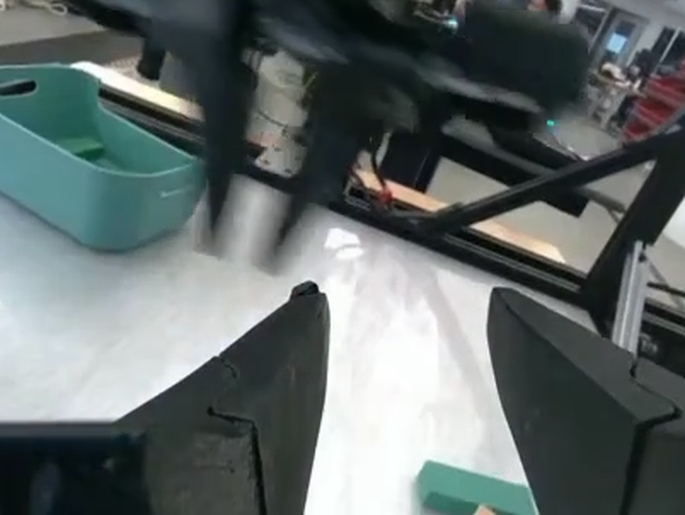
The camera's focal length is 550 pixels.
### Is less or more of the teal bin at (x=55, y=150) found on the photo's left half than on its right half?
more

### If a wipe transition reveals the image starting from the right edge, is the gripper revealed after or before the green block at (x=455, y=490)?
after

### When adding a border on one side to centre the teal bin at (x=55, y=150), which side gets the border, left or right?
left

